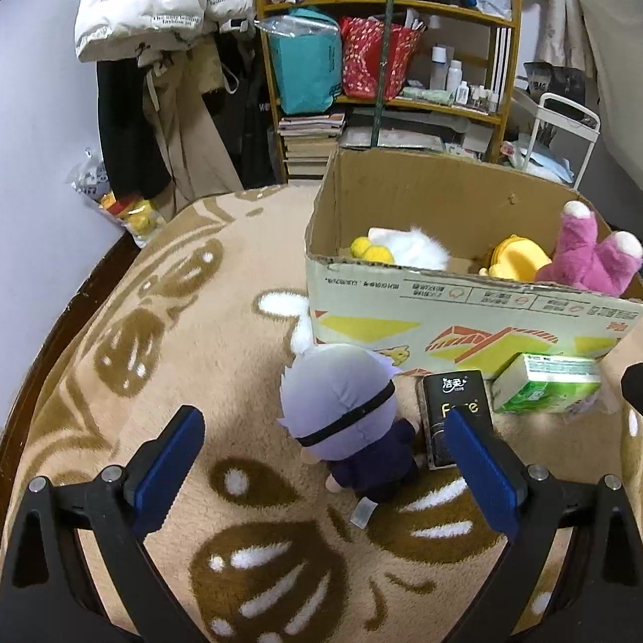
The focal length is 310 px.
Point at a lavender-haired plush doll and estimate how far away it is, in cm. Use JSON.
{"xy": [338, 389], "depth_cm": 16.4}
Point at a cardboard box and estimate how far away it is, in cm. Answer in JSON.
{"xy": [437, 322], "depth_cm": 16.3}
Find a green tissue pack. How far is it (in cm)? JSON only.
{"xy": [539, 383], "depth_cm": 15.6}
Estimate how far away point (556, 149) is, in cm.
67.9
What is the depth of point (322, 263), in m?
0.140
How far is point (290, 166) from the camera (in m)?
0.891
